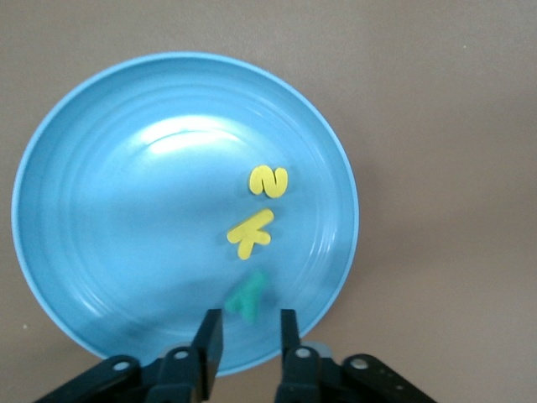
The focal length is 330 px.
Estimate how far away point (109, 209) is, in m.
0.198
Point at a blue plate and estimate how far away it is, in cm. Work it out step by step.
Position in the image: (131, 193)
Opposite edges: (15, 185), (356, 234)
Size in the image = √((356 − 15)² + (234 − 185)²) = 345 px
Physical size ≈ 19.6 cm
Depth = focal length × physical size ÷ size in the image = 330 × 19.6 ÷ 345 = 18.7 cm
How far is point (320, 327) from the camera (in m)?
0.243
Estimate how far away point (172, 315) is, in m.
0.214
